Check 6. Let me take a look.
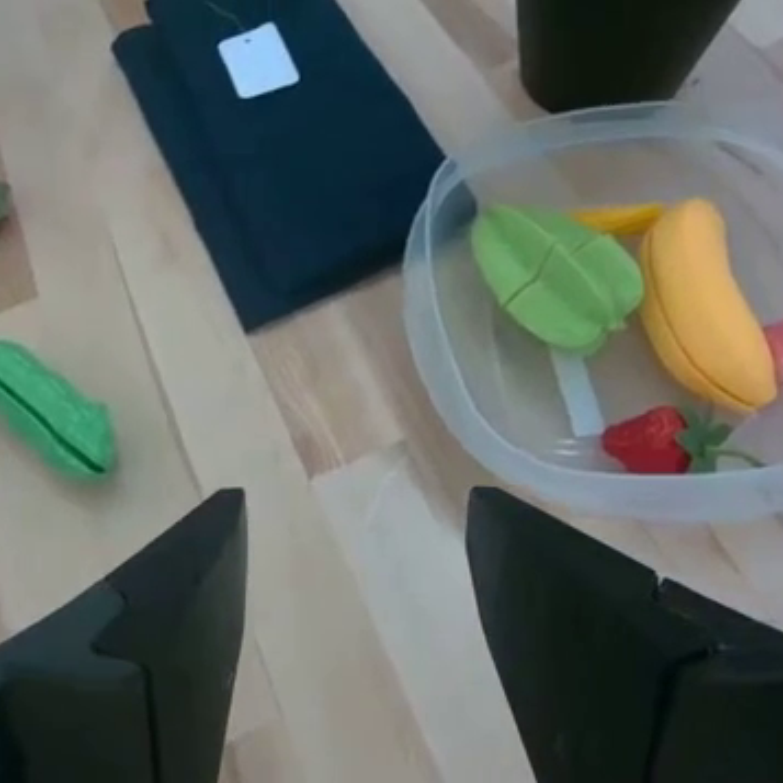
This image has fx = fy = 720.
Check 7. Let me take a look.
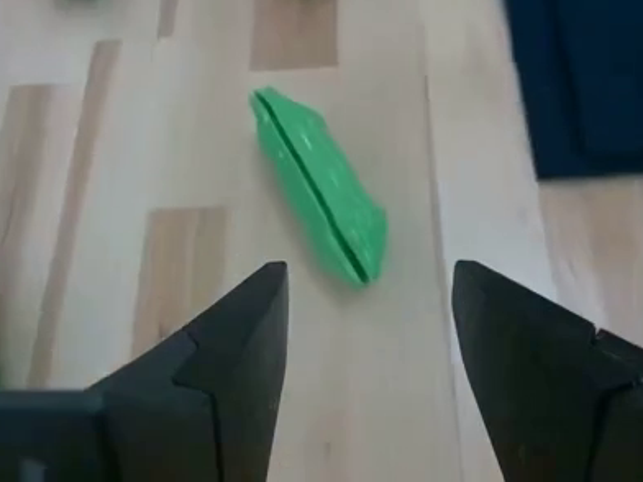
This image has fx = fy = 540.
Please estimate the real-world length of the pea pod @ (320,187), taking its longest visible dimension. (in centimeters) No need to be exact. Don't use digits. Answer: Nine centimetres
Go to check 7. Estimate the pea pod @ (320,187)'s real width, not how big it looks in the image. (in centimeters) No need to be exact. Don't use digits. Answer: Three centimetres
